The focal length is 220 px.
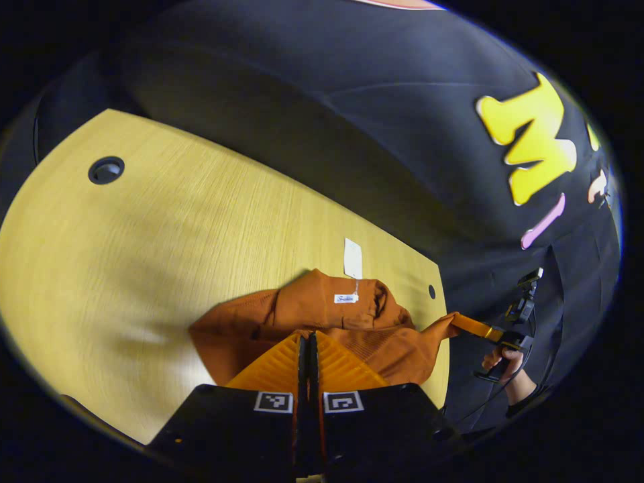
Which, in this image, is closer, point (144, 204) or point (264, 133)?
point (144, 204)

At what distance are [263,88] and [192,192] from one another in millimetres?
194

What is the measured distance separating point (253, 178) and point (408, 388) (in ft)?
1.182

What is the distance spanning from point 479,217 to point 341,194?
16.11 inches

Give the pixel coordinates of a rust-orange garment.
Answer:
[313,322]

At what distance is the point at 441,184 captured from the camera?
395 mm

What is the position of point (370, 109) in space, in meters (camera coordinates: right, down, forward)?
(0.074, -0.220, 0.253)

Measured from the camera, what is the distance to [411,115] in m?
0.255

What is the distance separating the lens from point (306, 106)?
0.253 m

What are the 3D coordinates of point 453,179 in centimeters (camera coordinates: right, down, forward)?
(28.1, -15.1, 38.0)

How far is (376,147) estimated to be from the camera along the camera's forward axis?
32.4cm

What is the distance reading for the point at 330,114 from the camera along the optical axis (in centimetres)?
26.6

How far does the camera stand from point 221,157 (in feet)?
0.999

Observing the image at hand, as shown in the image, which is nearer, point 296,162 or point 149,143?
point 149,143

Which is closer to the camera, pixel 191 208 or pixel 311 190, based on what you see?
pixel 191 208

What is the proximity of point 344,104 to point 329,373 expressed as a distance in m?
0.338

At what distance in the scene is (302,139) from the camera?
312mm

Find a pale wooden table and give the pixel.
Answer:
(152, 235)

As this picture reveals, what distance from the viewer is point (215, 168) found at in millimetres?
287
